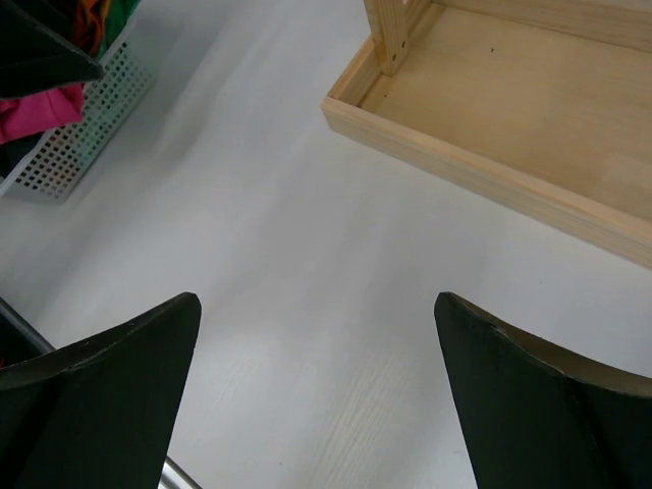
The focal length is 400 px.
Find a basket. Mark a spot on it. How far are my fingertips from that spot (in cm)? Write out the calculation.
Where the fingertips would meet: at (315, 302), depth ≈ 14.9 cm
Basket: at (46, 175), depth ≈ 56.8 cm
Ahead = object depth - fingertip depth = 56.8 - 14.9 = 41.9 cm
Right of the fingertips ≈ -39.9 cm
Down from the fingertips ≈ -12.4 cm
Straight-line distance = √(ahead² + right² + down²) = √(41.9² + (-39.9)² + (-12.4)²) = 59.2 cm
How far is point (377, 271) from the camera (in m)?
0.434
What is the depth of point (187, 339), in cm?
13.9
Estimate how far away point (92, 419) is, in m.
0.083
